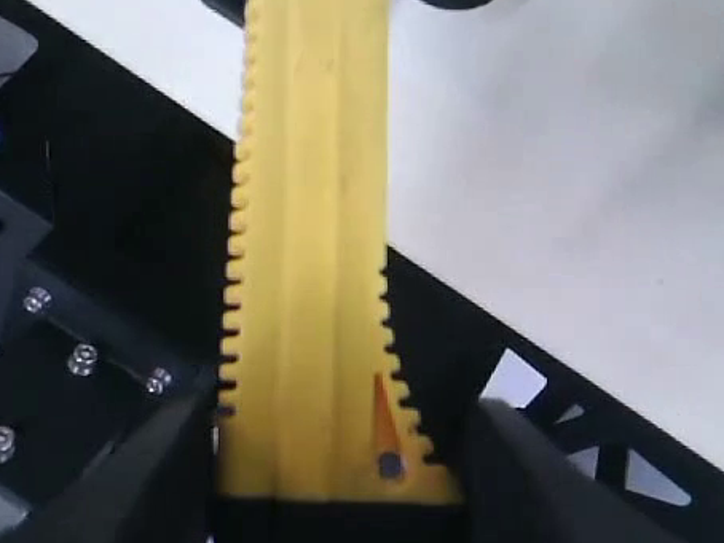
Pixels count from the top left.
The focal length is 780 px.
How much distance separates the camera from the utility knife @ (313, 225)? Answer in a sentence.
It's 105 mm away.
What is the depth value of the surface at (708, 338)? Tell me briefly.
About 220 mm from the camera.
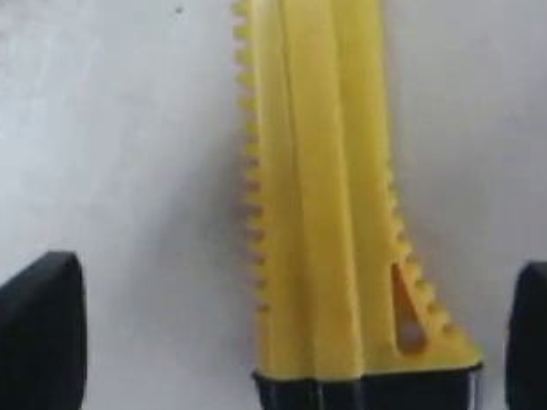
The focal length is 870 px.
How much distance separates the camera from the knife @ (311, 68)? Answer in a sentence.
It's 136 mm away.
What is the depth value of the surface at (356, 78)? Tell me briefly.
About 137 mm from the camera.
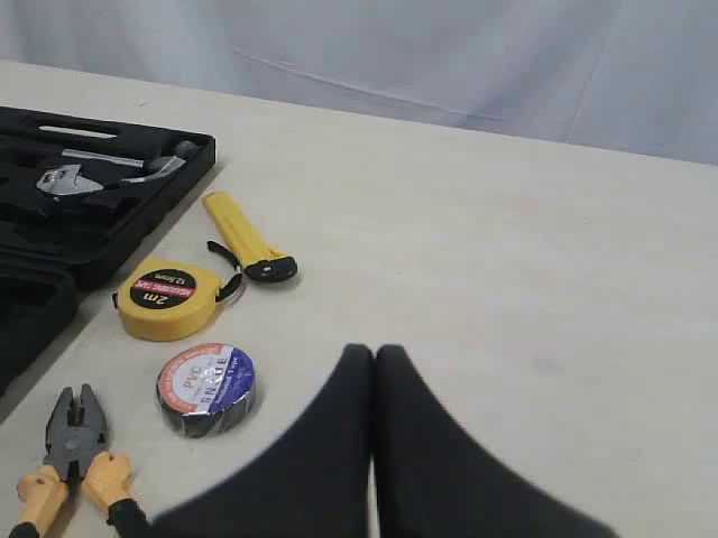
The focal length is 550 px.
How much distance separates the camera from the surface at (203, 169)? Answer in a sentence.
It's 528 mm away.
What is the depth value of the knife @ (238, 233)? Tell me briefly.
About 436 mm from the camera.
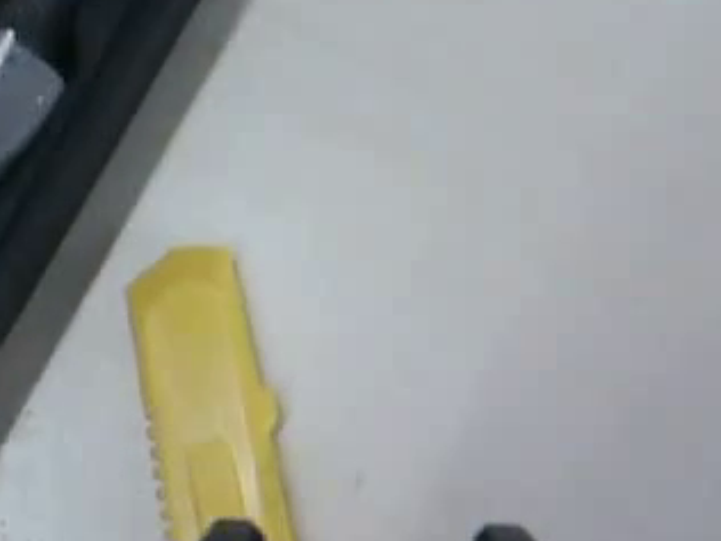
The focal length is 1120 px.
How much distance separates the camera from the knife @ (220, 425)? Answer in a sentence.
It's 211 mm away.
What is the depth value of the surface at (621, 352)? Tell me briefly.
About 224 mm from the camera.
